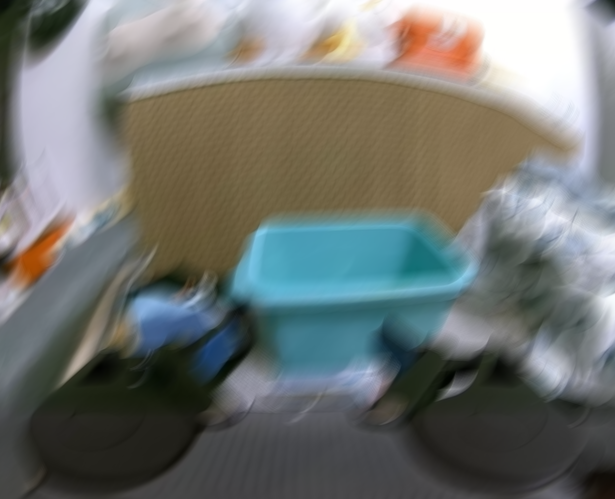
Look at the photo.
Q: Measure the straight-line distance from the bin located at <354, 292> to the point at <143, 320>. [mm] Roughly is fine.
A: ~277 mm
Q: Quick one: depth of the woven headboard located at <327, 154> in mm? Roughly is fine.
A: ~475 mm
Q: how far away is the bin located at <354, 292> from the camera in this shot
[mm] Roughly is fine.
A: ~271 mm
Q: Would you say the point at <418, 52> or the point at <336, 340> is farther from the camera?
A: the point at <418, 52>
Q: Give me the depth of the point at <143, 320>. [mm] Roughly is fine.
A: ~339 mm
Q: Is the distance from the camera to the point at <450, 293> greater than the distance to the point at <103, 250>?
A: no
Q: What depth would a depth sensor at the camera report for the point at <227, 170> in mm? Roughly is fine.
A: ~463 mm
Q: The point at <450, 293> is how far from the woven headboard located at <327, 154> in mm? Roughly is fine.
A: ~316 mm
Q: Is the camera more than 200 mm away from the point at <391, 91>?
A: yes
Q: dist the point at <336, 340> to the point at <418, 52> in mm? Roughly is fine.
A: ~565 mm
